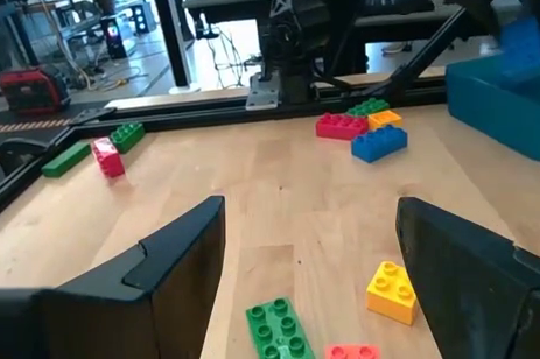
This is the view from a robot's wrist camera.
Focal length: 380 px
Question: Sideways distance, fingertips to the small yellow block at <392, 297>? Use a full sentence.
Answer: The left/right gap between the gripper fingers and the small yellow block at <392, 297> measures 68 millimeters right.

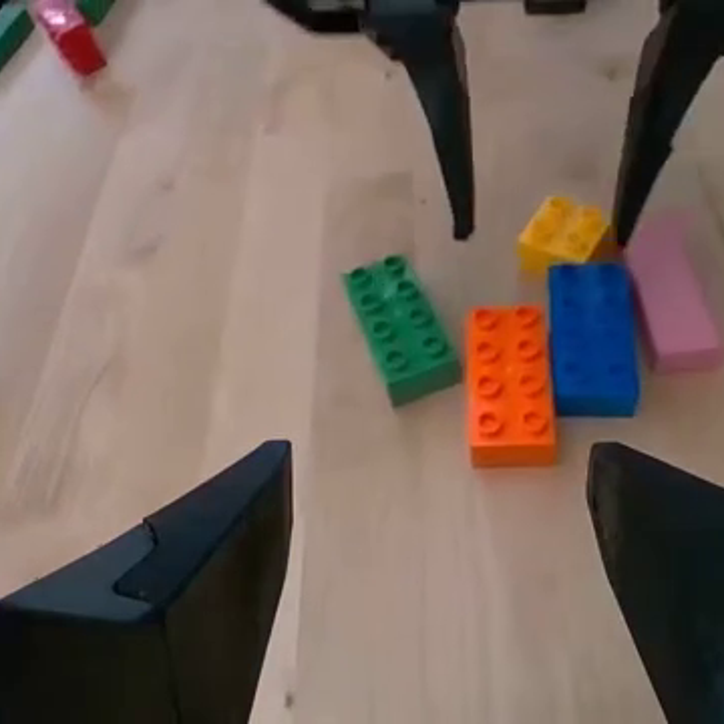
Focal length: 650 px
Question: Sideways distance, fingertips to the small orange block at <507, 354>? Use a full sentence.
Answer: The left/right gap between the gripper fingers and the small orange block at <507, 354> measures 39 millimeters right.

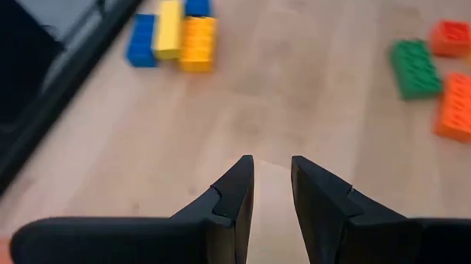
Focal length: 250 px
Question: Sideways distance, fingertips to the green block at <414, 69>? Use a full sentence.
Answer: The left/right gap between the gripper fingers and the green block at <414, 69> measures 154 millimeters right.

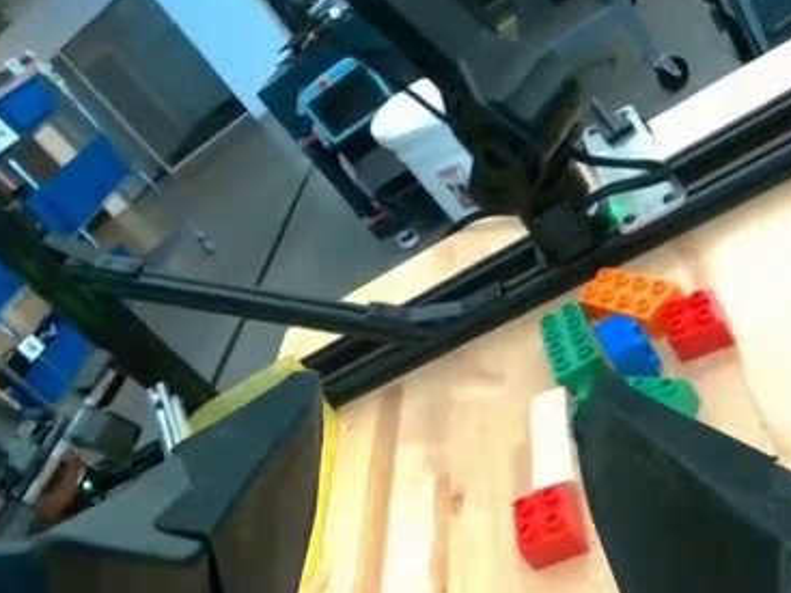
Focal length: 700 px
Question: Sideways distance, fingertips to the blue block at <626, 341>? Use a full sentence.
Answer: The left/right gap between the gripper fingers and the blue block at <626, 341> measures 129 millimeters right.

